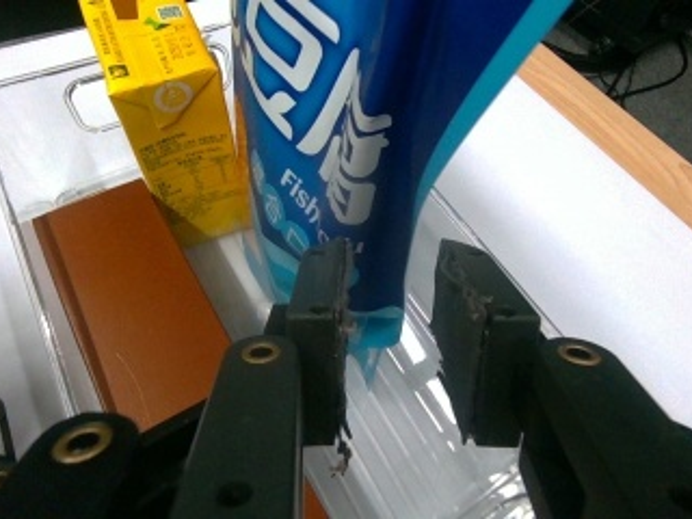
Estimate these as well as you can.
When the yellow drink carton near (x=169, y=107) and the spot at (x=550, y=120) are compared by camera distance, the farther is the spot at (x=550, y=120).
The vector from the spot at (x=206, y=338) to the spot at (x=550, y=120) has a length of 29.2 cm.
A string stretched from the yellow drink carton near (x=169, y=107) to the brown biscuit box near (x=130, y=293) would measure 7.3 cm.
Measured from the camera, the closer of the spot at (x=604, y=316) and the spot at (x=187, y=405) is the spot at (x=187, y=405).
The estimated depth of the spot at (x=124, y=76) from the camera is 16.8 cm.
